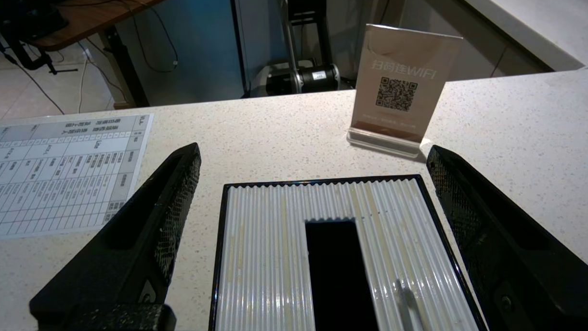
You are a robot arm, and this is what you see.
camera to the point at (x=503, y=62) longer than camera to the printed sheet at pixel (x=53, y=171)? Yes.
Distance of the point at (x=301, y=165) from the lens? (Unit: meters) About 0.42 meters.
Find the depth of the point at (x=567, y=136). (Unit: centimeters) About 45 centimeters.
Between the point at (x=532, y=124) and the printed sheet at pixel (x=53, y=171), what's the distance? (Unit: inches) About 27 inches.
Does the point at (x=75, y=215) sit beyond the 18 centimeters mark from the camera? Yes.
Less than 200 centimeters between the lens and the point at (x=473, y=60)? Yes.
